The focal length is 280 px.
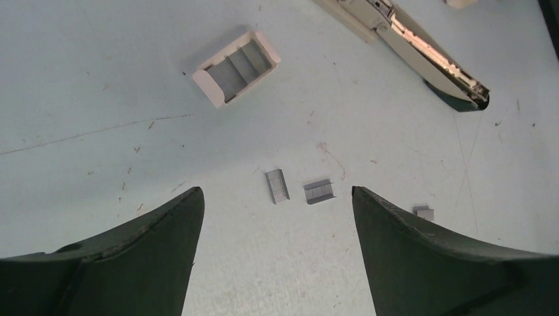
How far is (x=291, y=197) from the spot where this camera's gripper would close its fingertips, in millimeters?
89

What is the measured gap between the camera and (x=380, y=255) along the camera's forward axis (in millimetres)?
108

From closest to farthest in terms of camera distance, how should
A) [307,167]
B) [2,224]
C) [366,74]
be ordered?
1. [2,224]
2. [307,167]
3. [366,74]

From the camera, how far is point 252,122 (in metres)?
0.23

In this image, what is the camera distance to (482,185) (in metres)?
0.32

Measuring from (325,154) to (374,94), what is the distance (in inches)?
3.13

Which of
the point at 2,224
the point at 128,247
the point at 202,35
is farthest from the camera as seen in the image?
the point at 202,35

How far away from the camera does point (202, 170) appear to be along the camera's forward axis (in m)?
0.21

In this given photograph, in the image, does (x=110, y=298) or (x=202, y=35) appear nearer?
(x=110, y=298)

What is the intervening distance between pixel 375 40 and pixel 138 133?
223mm

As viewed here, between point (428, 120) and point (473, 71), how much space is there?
3.71 inches

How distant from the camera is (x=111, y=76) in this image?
19.3cm

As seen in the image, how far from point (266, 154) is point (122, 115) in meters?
0.11

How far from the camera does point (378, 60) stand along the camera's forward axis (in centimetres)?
27.4

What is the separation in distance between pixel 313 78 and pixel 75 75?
0.579 feet

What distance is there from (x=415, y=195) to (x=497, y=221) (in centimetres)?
13.1

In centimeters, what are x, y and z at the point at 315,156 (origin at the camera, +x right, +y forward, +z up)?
(3.0, 24.6, 0.2)

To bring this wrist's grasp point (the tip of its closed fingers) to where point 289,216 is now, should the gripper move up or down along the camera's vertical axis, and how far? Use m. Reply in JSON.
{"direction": "down", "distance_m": 0.030}

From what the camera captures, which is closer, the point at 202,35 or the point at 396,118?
the point at 202,35

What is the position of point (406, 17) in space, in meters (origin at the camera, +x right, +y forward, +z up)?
(0.113, 0.253, 0.128)

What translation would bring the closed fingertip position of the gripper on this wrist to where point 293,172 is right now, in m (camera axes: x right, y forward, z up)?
(0.012, 0.089, 0.007)

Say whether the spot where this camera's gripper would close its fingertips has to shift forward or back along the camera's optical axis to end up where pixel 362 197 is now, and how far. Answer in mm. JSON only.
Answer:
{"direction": "back", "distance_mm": 20}

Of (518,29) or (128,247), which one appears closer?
(128,247)

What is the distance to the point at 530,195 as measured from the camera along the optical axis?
0.35 meters

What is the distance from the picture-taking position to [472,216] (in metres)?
0.31

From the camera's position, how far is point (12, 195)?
172 millimetres

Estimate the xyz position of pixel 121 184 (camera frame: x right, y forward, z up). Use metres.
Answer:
(-0.109, 0.193, -0.018)
